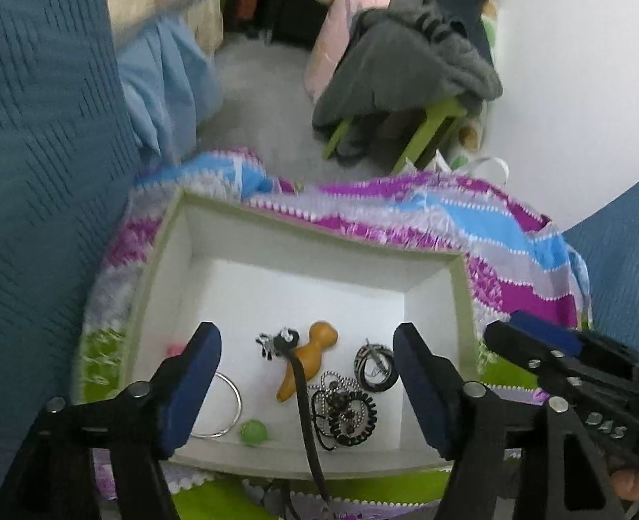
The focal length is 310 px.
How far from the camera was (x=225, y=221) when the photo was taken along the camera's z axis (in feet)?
0.767

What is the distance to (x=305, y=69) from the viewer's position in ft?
4.097

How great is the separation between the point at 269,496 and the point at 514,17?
4.108ft

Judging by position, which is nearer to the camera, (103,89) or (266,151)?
(103,89)

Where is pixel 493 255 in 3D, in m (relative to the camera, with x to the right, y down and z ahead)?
(0.275, -0.003, 0.438)

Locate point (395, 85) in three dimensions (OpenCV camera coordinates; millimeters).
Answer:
(186, -411, 643)

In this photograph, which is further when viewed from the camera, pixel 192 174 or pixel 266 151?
pixel 266 151

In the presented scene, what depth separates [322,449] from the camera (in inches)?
10.09

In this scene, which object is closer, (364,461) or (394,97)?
(364,461)

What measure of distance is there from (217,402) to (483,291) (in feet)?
1.224

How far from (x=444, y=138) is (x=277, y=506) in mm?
1013

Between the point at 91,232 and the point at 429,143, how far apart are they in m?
0.797

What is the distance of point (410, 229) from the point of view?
1.191ft

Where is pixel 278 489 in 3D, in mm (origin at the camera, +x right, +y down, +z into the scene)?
(-34, 208, 224)

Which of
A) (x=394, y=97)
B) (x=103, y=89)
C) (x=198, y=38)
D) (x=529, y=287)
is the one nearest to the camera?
(x=103, y=89)

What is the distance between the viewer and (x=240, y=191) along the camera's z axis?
0.323 meters

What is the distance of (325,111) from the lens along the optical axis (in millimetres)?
894

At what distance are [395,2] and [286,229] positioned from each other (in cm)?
76.8

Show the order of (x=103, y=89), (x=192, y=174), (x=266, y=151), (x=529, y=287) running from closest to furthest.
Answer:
(x=103, y=89), (x=192, y=174), (x=529, y=287), (x=266, y=151)

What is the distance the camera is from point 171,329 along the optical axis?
0.822ft

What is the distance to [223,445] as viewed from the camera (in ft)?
0.716

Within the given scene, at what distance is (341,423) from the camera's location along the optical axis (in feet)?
0.880

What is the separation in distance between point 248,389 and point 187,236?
14.8 cm
